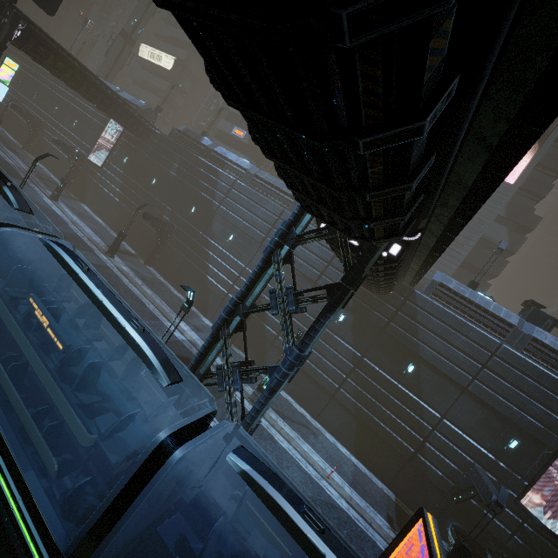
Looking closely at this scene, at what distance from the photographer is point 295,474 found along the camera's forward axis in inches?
553

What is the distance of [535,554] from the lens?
609 inches

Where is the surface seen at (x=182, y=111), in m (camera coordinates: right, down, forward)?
(-18.20, -31.71, 52.72)

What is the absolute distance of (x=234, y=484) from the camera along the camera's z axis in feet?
36.5

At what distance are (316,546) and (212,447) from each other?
3019 millimetres

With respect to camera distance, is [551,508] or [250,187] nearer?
[551,508]

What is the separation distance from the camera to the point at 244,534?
5699mm

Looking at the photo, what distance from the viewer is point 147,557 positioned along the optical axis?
247 inches

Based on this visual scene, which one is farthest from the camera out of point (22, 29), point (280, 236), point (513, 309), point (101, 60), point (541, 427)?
point (513, 309)

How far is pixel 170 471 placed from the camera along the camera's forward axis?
5.05m

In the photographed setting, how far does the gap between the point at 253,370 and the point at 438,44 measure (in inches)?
321

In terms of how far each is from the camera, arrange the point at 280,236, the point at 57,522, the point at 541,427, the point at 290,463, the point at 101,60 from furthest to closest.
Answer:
the point at 101,60, the point at 541,427, the point at 290,463, the point at 280,236, the point at 57,522

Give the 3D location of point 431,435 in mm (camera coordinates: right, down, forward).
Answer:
(9799, 10079, 17969)

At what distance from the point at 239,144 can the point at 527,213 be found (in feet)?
116

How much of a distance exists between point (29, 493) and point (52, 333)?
3.13 meters

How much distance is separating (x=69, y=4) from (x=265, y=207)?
84.0m

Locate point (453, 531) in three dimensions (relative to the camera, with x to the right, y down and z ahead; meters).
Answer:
(9.81, 14.17, 15.66)

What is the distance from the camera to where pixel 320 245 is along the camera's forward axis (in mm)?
22422

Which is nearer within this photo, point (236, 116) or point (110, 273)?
point (110, 273)

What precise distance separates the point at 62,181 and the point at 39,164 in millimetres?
15522

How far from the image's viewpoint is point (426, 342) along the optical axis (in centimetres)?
1877

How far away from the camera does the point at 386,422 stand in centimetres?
1889

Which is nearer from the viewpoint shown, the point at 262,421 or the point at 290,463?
the point at 290,463
